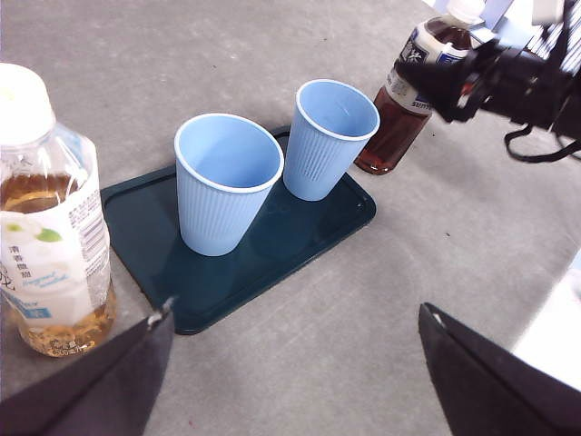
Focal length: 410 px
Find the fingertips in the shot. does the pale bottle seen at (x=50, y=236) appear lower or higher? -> higher
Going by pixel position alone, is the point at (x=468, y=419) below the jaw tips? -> yes
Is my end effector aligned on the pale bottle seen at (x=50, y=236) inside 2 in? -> no
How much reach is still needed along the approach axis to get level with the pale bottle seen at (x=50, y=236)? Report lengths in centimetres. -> approximately 7 cm
